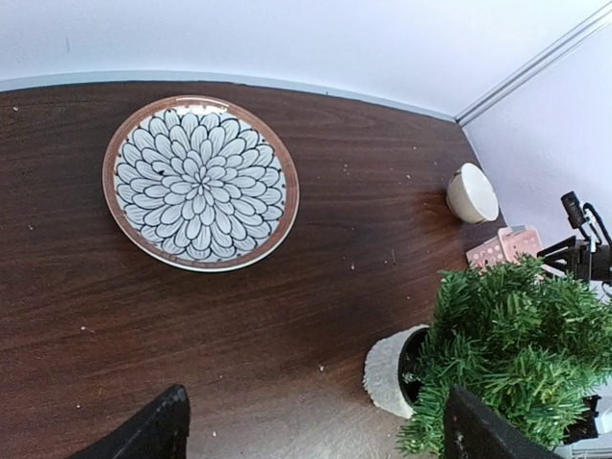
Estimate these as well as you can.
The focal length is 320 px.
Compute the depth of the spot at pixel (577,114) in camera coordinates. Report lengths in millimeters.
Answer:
534 millimeters from the camera.
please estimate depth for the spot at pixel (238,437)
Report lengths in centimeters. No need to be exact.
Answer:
The spot at pixel (238,437) sits about 26 centimeters away.
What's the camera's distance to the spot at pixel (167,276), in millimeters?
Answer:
292 millimeters, roughly.
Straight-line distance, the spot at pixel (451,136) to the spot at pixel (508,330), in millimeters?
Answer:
Roughly 614 millimeters in a straight line.
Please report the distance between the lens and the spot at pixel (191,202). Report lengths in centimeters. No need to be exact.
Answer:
It's roughly 32 centimeters from the lens.
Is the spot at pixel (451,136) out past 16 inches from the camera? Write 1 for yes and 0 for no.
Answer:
1
